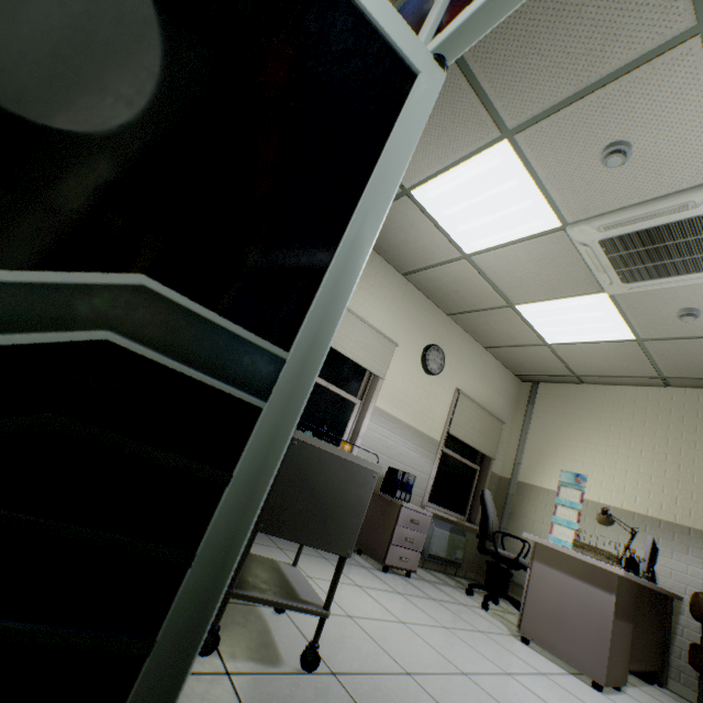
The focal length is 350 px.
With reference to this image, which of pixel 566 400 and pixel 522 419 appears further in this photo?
pixel 522 419

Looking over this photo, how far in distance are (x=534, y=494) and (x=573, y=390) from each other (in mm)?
1741

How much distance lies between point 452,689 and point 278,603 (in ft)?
3.70

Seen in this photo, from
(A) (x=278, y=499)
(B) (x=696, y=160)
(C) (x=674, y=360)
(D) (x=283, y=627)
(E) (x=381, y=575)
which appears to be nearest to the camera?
(A) (x=278, y=499)

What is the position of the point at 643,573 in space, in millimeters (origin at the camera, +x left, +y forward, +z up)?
(-3273, 3945, -2497)

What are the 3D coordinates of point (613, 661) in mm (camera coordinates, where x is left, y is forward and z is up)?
(-2026, 2719, -2400)

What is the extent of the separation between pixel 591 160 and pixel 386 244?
211 centimetres

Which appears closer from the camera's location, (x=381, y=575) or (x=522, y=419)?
(x=381, y=575)

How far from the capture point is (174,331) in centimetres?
64

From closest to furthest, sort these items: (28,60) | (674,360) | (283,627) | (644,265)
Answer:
(28,60)
(283,627)
(644,265)
(674,360)

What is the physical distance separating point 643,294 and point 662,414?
222cm

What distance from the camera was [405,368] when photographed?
181 inches

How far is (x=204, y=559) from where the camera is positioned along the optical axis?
63cm

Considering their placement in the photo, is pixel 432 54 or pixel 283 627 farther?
pixel 283 627

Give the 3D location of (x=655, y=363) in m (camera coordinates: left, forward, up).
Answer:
(-3.73, 4.32, -0.14)

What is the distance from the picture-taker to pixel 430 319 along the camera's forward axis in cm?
492

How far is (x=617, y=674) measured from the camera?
2762 millimetres

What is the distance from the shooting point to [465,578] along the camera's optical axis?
16.9 feet

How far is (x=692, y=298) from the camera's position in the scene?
319 centimetres

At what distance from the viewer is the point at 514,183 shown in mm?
2812

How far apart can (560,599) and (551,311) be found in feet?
9.43

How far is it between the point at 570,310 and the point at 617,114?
225 centimetres

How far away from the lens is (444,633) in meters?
2.53
